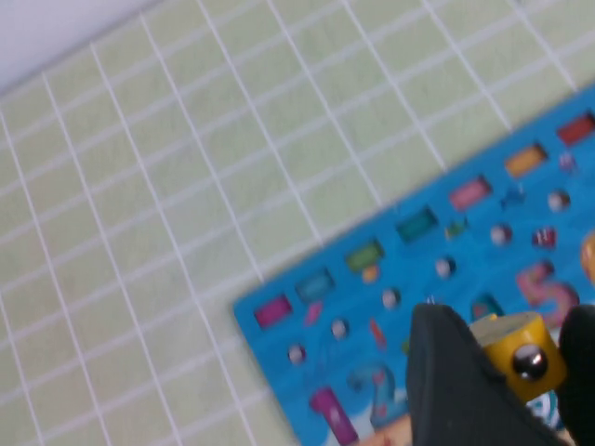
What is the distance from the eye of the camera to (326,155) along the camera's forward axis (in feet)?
1.34

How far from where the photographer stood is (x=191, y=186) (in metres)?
0.43

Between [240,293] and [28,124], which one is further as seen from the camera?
[28,124]

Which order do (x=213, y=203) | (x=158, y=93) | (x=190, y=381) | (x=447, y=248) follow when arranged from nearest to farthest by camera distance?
(x=447, y=248), (x=190, y=381), (x=213, y=203), (x=158, y=93)

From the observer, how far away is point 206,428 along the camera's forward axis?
1.246 ft

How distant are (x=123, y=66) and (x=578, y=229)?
369mm

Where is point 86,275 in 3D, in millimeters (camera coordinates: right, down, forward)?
(-162, 36, 435)

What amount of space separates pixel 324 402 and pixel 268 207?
0.461ft

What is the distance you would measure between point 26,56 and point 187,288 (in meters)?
0.26

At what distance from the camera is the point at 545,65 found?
380 millimetres

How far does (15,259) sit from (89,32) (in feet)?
0.66

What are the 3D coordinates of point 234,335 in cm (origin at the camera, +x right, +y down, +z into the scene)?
(-4.4, 7.4, 39.1)

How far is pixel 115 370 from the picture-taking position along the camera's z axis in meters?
0.41

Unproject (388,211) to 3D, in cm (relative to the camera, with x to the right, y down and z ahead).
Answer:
(6.0, -1.2, 38.1)

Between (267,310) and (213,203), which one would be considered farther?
(213,203)

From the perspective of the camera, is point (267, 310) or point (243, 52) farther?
point (243, 52)

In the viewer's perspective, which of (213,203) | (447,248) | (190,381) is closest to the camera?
(447,248)

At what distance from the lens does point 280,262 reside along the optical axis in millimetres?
396

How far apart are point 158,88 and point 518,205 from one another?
290mm

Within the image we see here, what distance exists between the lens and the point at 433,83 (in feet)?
1.31

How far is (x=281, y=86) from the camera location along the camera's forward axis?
0.43m

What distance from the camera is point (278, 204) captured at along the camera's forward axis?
0.41 m

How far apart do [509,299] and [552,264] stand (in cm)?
3.4
